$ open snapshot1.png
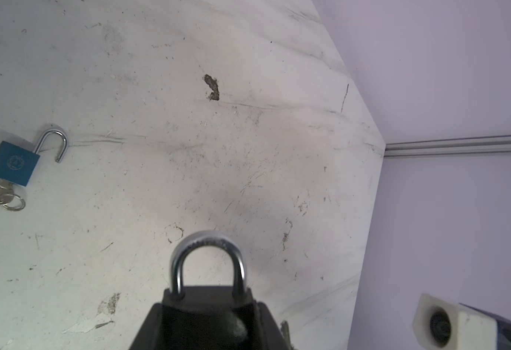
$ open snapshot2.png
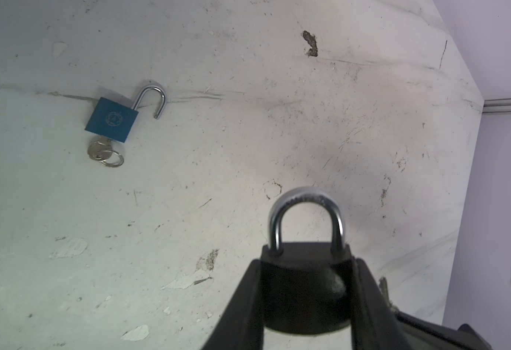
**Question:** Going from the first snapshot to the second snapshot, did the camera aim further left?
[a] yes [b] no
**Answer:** a

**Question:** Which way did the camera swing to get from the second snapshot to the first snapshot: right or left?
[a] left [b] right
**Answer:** b

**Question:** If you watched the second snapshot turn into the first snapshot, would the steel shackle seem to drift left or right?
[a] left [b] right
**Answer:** a

